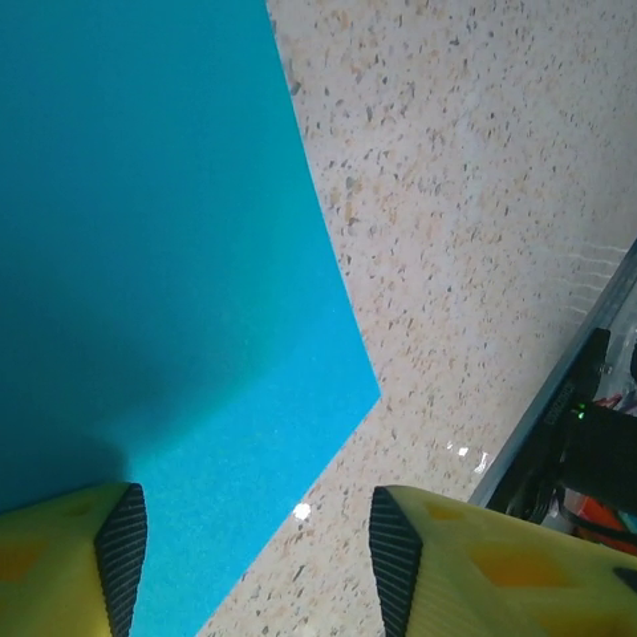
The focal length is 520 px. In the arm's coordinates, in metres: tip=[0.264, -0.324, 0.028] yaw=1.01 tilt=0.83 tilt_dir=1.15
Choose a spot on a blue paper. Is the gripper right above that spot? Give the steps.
Blue paper: at (84, 284)
Where the gripper would land: (194, 466)
Gap right in the picture ≈ -0.019 m
Gap up in the picture ≈ 0.042 m
Picture right, in the arm's axes = (cos(yaw), sin(yaw)) = (cos(1.01), sin(1.01)) = (0.532, 0.847)
Picture up, in the arm's axes = (-sin(yaw), cos(yaw)) = (-0.847, 0.532)
Move = gap right × picture right + gap up × picture up = -0.019 × (0.532, 0.847) + 0.042 × (-0.847, 0.532) = (-0.046, 0.006) m
Target = tip + move = (0.264, -0.324) + (-0.046, 0.006) = (0.218, -0.318) m
Distance to move = √((-0.046)² + 0.006²) = 0.046 m
Lined up (within 0.02 m)? 0.046 ≥ 0.02, so no
